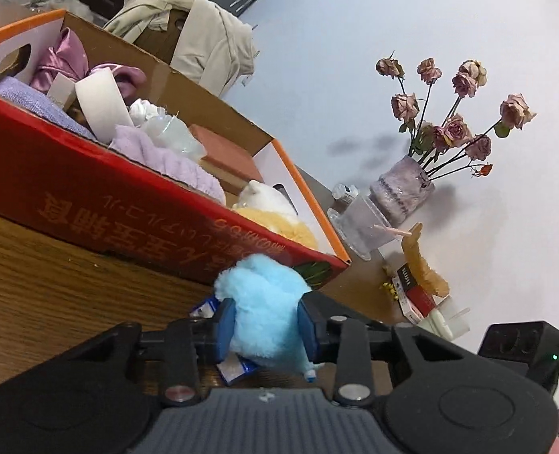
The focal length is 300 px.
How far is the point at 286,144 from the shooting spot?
4.202 feet

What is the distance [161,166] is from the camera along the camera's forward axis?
0.578 feet

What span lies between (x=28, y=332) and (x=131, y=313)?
6.5cm

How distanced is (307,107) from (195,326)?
4.290ft

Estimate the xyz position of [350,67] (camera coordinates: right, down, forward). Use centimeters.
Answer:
(32.0, -70.9, 116.9)

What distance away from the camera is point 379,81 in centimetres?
103.5

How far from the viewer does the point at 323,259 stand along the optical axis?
0.238 m

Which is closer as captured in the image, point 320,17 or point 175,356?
point 175,356

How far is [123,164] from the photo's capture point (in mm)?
123

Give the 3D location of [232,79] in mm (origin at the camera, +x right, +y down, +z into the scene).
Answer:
(-166, -540, 993)

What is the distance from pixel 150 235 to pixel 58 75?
6.22 inches

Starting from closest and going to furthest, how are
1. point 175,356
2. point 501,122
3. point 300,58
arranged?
point 175,356, point 501,122, point 300,58

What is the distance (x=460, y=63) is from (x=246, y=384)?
3.765 feet

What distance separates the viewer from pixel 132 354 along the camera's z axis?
0.074m

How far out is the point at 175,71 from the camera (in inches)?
11.46

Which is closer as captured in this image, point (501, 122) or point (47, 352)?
point (47, 352)

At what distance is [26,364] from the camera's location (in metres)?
0.085

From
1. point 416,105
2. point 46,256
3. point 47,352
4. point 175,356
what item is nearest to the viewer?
point 175,356

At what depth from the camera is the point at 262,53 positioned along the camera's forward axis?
5.739 feet

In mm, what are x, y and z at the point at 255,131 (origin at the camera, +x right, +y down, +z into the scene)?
(-32, -129, 389)

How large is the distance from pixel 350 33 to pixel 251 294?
5.002 ft

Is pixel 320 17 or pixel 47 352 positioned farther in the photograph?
pixel 320 17

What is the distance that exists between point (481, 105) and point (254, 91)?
1253 mm
